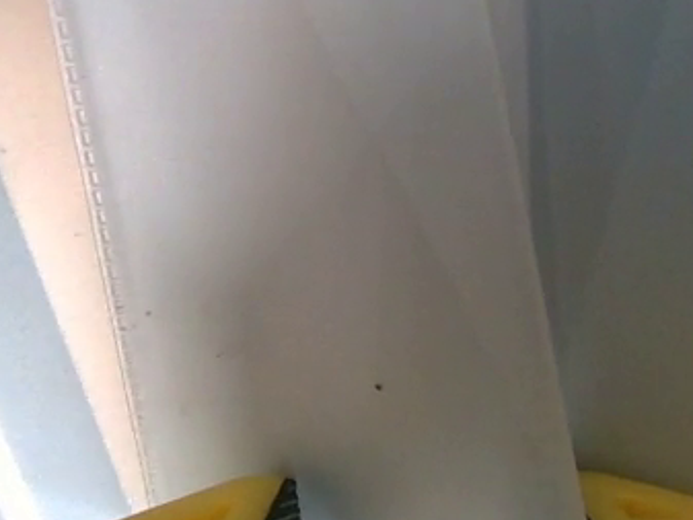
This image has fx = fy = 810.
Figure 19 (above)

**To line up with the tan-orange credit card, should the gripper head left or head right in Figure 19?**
left

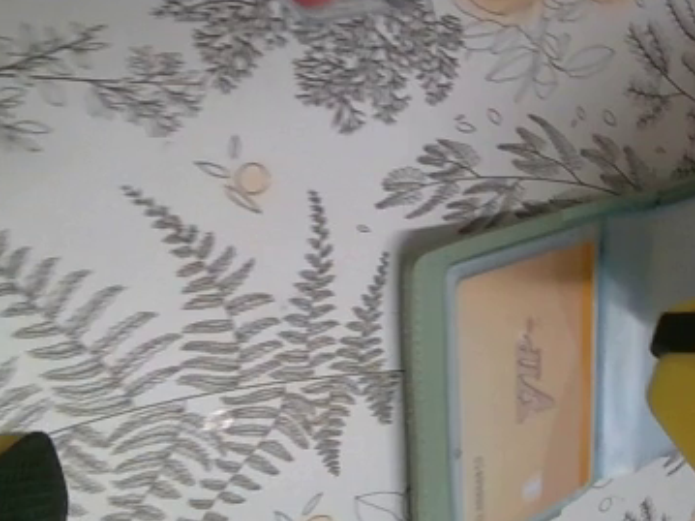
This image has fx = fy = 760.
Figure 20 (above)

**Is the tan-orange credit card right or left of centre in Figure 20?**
right

